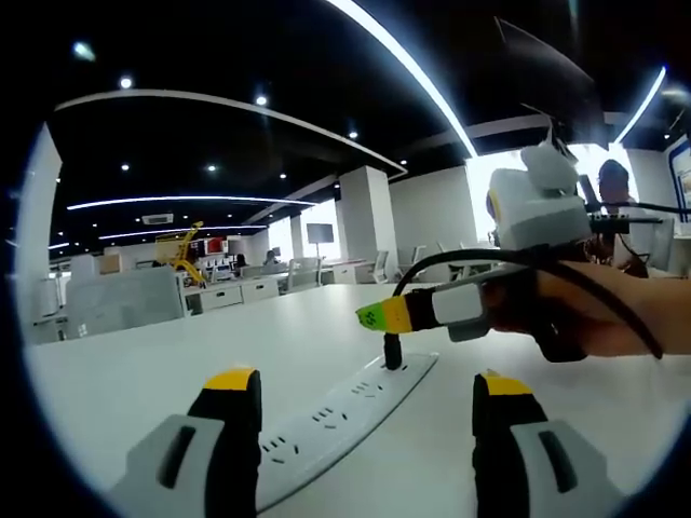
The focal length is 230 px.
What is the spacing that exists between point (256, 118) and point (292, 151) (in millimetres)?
1182

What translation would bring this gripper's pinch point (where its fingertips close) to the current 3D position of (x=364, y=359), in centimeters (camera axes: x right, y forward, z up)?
(0.5, 11.5, -5.5)

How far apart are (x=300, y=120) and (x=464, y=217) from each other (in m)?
3.667

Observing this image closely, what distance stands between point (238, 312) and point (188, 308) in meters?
1.751

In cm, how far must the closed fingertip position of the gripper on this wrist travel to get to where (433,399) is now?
8.2

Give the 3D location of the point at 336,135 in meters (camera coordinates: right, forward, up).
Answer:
(-0.392, 2.987, 1.934)

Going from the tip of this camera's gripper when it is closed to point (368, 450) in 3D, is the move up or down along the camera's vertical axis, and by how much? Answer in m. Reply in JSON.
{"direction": "down", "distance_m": 0.062}

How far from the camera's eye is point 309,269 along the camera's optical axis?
2.546 m

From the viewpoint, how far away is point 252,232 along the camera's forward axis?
612.3cm

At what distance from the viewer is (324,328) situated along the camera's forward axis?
0.374m

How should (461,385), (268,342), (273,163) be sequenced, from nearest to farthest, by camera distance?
(461,385) → (268,342) → (273,163)

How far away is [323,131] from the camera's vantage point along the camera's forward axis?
281.7cm

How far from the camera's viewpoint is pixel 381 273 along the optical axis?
3.636 meters

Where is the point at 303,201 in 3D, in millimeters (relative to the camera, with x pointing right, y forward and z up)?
(-1646, 6080, 1797)

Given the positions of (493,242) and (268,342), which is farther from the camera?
(493,242)

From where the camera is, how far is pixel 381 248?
428.8 centimetres

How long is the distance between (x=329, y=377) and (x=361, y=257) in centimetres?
426.3

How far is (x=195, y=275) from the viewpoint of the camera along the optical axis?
175.3 cm

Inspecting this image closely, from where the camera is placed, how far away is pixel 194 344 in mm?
298

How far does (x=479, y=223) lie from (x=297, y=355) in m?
4.762

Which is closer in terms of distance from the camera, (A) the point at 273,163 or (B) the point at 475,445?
(B) the point at 475,445

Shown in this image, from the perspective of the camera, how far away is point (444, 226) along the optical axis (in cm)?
476.7

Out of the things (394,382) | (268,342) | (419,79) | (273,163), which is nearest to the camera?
(394,382)

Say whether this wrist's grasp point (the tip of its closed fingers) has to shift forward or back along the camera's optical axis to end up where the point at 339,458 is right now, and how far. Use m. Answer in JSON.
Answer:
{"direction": "back", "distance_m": 0.026}

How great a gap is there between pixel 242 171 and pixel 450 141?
4061mm

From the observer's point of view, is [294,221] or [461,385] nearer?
[461,385]

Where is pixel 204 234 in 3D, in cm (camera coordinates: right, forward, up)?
(-466.7, 551.4, 90.4)
